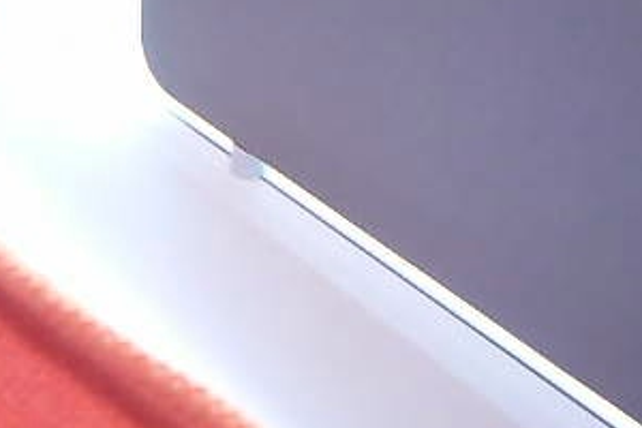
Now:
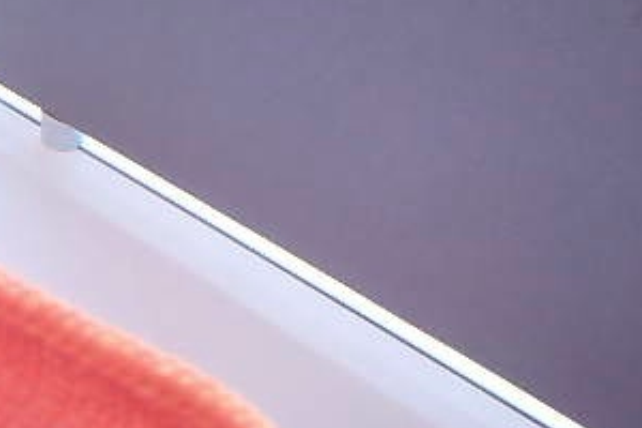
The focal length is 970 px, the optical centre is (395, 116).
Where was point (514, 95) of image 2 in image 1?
out of view
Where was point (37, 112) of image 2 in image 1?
[229, 143]
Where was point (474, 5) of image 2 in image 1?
out of view
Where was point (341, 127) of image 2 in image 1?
[515, 180]
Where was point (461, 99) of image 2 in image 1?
[637, 163]
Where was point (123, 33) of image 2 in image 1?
[314, 77]
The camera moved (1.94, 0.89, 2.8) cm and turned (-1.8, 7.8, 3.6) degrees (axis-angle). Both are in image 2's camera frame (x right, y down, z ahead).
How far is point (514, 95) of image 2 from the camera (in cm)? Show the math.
Same point in image 1: out of view, so can't triangulate
Depth by eye ~ 37.8 cm
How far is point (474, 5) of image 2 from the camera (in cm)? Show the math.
Same point in image 1: out of view, so can't triangulate
Depth by eye ~ 37.3 cm
